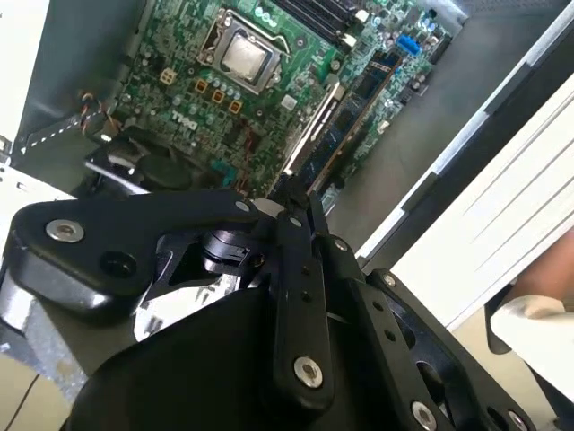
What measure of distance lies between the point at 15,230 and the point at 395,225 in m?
0.223

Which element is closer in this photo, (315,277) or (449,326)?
(315,277)

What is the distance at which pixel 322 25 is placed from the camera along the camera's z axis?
317mm

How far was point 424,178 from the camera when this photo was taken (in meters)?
0.232

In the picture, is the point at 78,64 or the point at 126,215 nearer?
the point at 126,215

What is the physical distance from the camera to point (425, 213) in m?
0.239

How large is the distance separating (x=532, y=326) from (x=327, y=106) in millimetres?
652

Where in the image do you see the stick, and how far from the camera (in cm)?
(354, 111), 15.3 cm

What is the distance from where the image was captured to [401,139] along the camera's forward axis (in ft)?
1.093

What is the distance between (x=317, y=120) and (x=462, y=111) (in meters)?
0.110

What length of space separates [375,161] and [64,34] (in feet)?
0.907

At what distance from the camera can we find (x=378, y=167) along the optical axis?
0.349 meters

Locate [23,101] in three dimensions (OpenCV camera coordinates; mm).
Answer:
(-157, -68, 211)

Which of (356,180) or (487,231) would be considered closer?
(356,180)

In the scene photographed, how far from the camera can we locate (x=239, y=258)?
4.42 inches

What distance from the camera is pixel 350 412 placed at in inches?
2.60

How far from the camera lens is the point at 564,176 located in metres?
0.420

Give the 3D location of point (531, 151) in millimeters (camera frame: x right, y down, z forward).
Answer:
(277, -72, 396)
